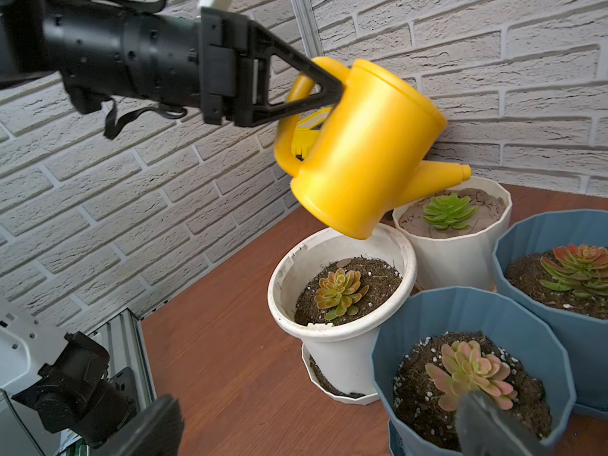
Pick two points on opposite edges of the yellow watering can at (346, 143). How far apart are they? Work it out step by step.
Physical span ≈ 12.3 cm
Opposite edges: (292, 176), (426, 97)
Apparent span = sqrt((426 - 292)^2 + (176 - 97)^2) = 156 px
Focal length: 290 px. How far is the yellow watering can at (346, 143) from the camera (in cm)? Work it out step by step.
Distance = focal length * physical span / apparent span = 290 * 12.3 / 156 = 22.9 cm
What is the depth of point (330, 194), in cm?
24.2
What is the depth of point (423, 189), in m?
0.270
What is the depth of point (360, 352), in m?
0.287
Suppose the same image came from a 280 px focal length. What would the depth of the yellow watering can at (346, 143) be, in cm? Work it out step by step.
Distance = focal length * physical span / apparent span = 280 * 12.3 / 156 = 22.1 cm
